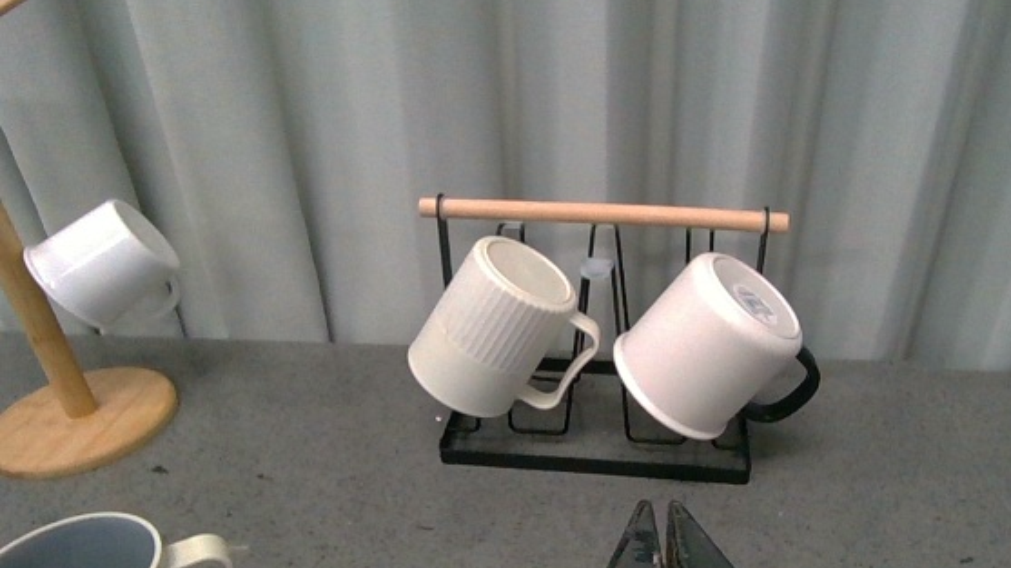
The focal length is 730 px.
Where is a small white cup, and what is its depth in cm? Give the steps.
Position in the image: (106, 262)
Edge pixels: (58, 302), (166, 239)
Size in the image = sqrt((166 - 58)^2 + (302 - 239)^2) = 125 px
Actual size: about 8.4 cm
Distance from the camera = focal length * actual size / size in the image = 730 * 8.4 / 125 = 49.1 cm
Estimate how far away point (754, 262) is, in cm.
51.2
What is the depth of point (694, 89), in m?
0.58
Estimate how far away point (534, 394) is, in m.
0.51
